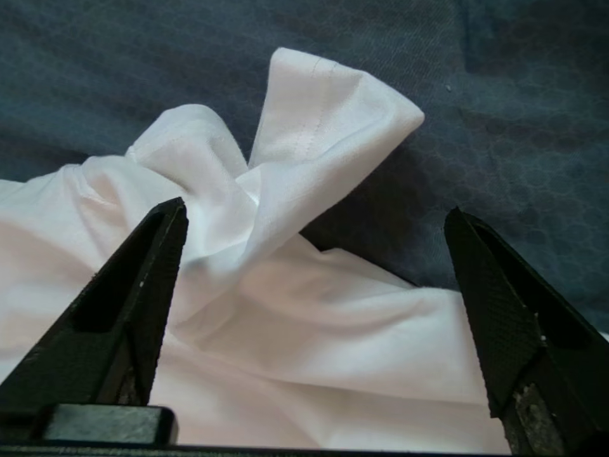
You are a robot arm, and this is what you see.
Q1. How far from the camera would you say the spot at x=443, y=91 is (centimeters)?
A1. It's roughly 15.6 cm from the lens.

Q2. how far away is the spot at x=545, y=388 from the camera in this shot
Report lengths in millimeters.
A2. About 73 mm from the camera.

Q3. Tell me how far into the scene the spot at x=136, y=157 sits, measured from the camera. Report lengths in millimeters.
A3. I'd say 151 mm.

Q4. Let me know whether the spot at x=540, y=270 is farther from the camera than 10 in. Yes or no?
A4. no

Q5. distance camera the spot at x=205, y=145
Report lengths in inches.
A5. Its depth is about 5.5 in.

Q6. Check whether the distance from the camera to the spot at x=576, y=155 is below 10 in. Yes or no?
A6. yes

